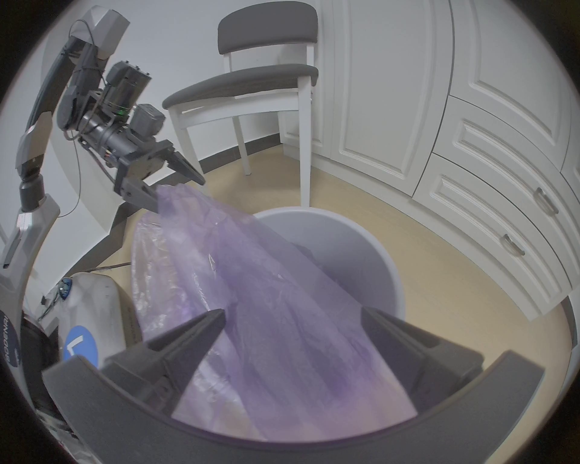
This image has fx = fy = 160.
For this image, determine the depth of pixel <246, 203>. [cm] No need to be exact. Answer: 64 cm
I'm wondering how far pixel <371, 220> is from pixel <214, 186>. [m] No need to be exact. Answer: 0.77 m
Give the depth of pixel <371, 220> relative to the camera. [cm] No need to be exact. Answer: 53 cm
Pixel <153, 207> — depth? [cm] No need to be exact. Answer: 14 cm
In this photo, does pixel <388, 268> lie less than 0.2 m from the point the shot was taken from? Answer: Yes
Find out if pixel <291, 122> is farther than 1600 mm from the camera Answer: No
